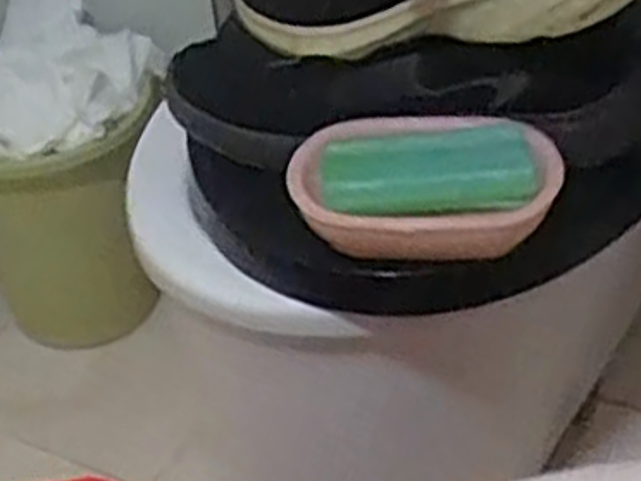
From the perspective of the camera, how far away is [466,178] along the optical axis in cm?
58.1

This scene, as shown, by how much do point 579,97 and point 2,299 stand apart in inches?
32.14

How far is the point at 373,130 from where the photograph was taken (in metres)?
0.618

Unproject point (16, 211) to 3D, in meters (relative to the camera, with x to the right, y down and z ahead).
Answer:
(-0.302, -0.029, 1.044)

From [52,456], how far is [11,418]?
0.081 m

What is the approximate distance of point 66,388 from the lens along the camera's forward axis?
113.5cm

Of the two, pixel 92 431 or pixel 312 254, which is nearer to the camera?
pixel 312 254

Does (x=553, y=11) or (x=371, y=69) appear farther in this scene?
(x=371, y=69)

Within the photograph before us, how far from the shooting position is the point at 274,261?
2.076 ft

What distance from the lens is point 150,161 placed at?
2.203 ft

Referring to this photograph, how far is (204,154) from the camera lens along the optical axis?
2.154ft

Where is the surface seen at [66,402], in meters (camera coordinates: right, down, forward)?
(-0.275, 0.175, 1.125)

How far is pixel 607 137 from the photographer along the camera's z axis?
631 millimetres

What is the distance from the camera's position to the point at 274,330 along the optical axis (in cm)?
62.9

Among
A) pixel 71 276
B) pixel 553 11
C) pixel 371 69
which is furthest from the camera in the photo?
pixel 71 276

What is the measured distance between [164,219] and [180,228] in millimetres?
12

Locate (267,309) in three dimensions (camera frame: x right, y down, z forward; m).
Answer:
(-0.032, 0.041, 0.628)

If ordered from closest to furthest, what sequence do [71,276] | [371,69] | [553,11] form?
1. [553,11]
2. [371,69]
3. [71,276]

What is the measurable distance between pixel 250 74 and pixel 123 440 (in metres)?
0.544

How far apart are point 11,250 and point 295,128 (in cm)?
55.8

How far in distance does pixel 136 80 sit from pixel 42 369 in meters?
0.337

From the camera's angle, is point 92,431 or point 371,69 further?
point 92,431

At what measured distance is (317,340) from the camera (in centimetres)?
63.3
